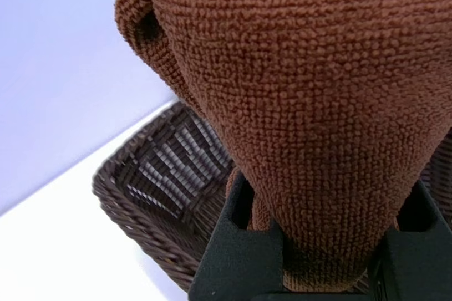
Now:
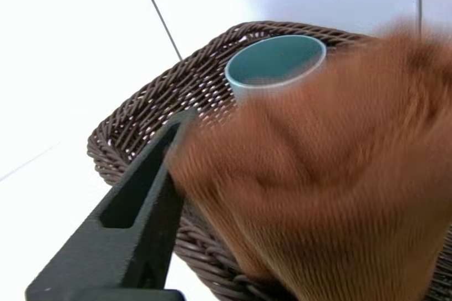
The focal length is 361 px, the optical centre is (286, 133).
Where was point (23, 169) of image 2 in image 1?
[24, 202]
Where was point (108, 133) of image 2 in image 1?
[113, 171]
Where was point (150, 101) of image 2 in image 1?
[150, 139]
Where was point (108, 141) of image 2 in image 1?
[112, 179]
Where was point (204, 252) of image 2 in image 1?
hidden
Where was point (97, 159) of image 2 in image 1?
[103, 198]
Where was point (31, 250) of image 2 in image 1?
[37, 282]
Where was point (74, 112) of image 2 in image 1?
[74, 145]
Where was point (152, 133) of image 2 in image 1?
[152, 169]
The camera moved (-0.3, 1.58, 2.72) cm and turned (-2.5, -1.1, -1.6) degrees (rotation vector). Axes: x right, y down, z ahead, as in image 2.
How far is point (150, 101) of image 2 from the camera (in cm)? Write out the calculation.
Match in image 1: (150, 139)
Lens distortion: small
Corrected for the turn = (150, 139) rotated by (2.5, 1.1, 1.6) degrees = (158, 120)
Shift in y = 120 - 101 = 19 px
Pixels from centre = 120 - 133 = -13 px
Depth = (focal length · move down - pixels from centre · move ahead) / shift = (361 · 1.58 - (-13) · 2.72) / 19 = (570.38 - (-35.36)) / 19 = 605.74 / 19 = 31.9 cm
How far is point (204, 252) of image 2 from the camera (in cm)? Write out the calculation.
Match in image 1: hidden, so can't triangulate
Estimated depth ≈ 17.6 cm
